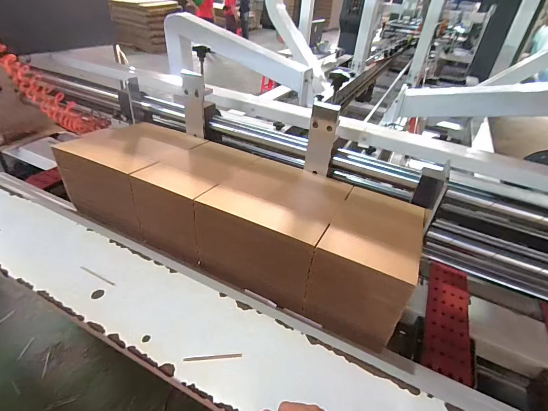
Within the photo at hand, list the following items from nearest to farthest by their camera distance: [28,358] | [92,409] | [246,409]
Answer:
[246,409] < [92,409] < [28,358]

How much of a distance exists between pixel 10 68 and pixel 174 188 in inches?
47.10

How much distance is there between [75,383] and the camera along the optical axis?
4.350 feet

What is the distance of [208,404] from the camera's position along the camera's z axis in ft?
1.75

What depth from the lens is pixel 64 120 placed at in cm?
144.9

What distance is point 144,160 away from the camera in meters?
0.92

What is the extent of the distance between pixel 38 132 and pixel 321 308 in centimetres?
178.6

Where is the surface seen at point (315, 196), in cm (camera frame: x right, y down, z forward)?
(11.5, -2.6, 85.4)

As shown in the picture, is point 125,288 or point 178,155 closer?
point 125,288

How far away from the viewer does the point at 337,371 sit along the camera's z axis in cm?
58.9

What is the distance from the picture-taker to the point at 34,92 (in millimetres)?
1419

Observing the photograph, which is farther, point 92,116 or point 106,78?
point 106,78

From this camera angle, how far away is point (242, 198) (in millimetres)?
790

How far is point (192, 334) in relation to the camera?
63.0cm

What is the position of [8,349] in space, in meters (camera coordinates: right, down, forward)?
(-1.192, 0.647, 1.418)

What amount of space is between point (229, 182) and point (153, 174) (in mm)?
209

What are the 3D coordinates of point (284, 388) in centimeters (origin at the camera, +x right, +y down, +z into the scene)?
(1.9, 33.1, 55.9)

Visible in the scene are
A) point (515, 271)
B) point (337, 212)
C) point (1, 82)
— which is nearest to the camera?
point (337, 212)

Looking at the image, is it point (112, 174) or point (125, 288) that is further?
point (112, 174)

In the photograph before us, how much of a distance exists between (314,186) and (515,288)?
850mm

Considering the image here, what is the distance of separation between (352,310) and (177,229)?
504 mm

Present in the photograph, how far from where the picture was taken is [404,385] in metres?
0.58

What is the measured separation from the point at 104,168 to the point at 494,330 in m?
1.21
